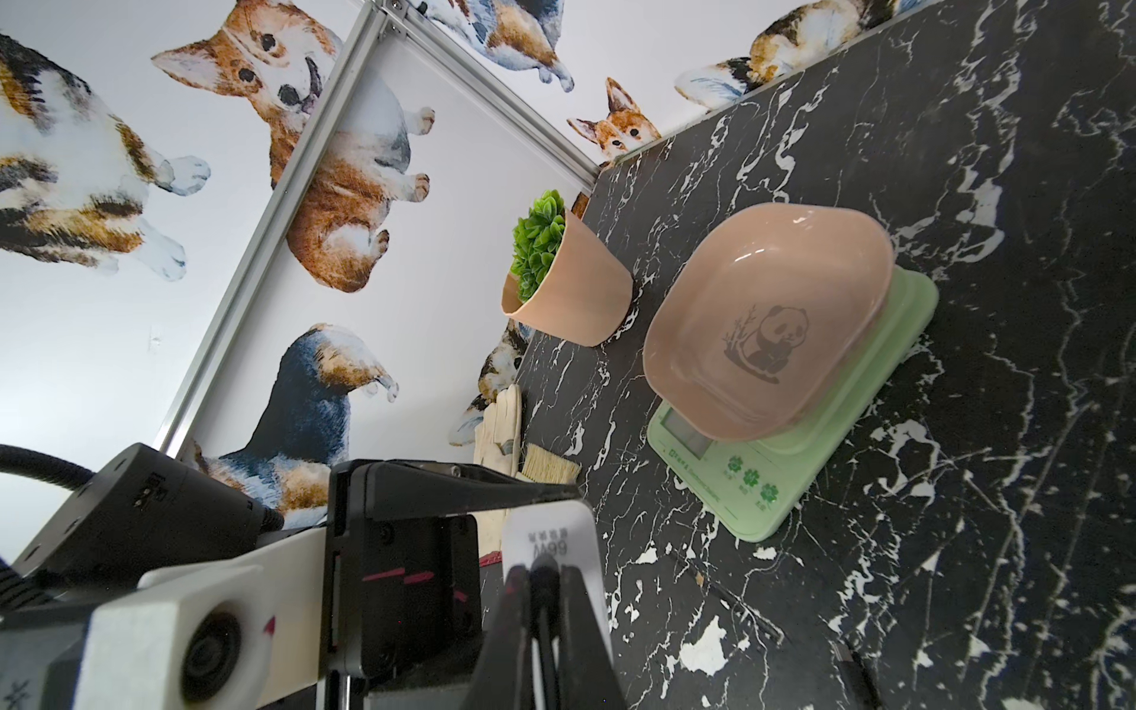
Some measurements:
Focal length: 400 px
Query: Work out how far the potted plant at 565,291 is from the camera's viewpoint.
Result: about 43.1 cm
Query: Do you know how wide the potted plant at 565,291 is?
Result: about 16.2 cm
